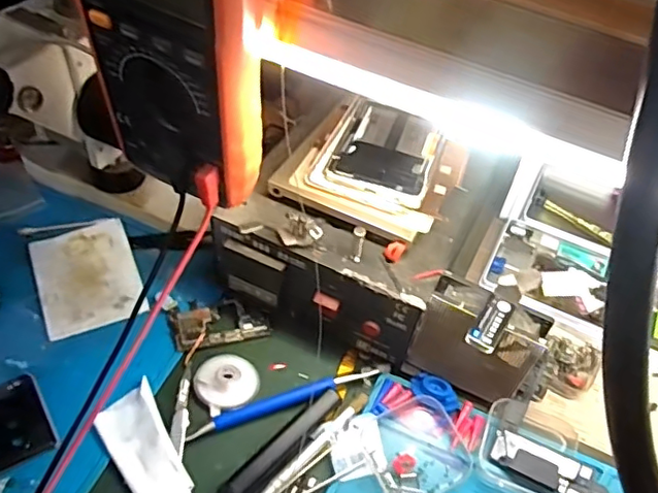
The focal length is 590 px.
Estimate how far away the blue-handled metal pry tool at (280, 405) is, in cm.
42.2
